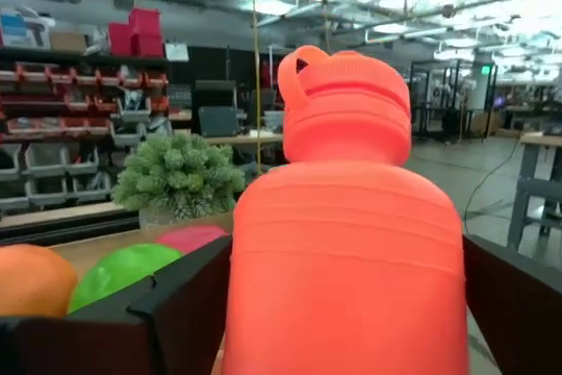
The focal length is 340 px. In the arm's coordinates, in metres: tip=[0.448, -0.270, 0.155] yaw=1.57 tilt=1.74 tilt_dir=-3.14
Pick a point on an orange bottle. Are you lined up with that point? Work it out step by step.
Orange bottle: pixel (348, 284)
Where the gripper would land, going straight down: (346, 247)
Error right in the picture ~ -0.003 m
Error up in the picture ~ -0.030 m
Picture right, in the arm's axes = (cos(yaw), sin(yaw)) = (cos(1.57), sin(1.57)) = (0.001, 1.000)
Picture up, in the arm's axes = (-sin(yaw), cos(yaw)) = (-1.000, 0.001)
Move = error right * picture right + error up * picture up = -0.003 * (0.001, 1.000) + (-0.030) * (-1.000, 0.001) = (0.030, -0.003) m
Target = tip + move = (0.448, -0.270) + (0.030, -0.003) = (0.478, -0.273) m
Length of the move = sqrt(0.030**2 + (-0.003)**2) = 0.030 m
Lined up (within 0.02 m)? 0.030 >= 0.02, so no
